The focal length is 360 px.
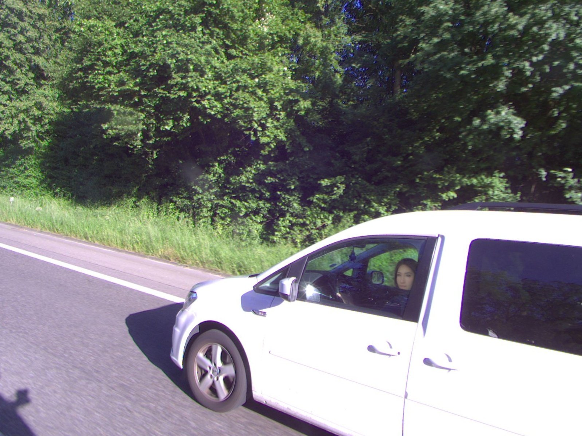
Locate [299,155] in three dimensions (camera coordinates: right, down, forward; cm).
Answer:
(29, -213, 1270)

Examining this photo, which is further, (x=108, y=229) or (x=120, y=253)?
(x=108, y=229)

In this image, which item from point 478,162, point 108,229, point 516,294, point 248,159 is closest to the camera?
point 516,294

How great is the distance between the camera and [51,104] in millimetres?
22819

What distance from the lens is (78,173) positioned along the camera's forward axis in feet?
67.8

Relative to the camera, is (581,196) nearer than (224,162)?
Yes

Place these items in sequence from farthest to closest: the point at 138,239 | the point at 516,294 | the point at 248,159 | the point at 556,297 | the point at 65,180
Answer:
the point at 65,180, the point at 248,159, the point at 138,239, the point at 516,294, the point at 556,297

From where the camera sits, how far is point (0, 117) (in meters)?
21.8

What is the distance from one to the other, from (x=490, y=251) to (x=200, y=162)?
14203 mm

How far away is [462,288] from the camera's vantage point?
224cm

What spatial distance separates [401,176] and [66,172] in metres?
19.4

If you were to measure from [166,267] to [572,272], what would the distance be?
371 inches

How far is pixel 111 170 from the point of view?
1877cm

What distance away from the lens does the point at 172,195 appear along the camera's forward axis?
16.2m

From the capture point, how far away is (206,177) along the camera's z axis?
15514mm

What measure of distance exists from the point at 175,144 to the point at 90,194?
22.0 feet

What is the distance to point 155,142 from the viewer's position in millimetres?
16473

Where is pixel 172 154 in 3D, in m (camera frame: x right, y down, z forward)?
(-5.32, -2.73, 15.96)

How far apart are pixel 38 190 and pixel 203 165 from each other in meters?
14.2

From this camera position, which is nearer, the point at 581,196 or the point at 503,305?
the point at 503,305

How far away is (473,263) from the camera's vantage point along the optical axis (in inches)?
84.8

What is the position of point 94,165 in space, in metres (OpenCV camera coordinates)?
(-11.05, -2.84, 19.94)

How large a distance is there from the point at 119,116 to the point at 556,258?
1431cm
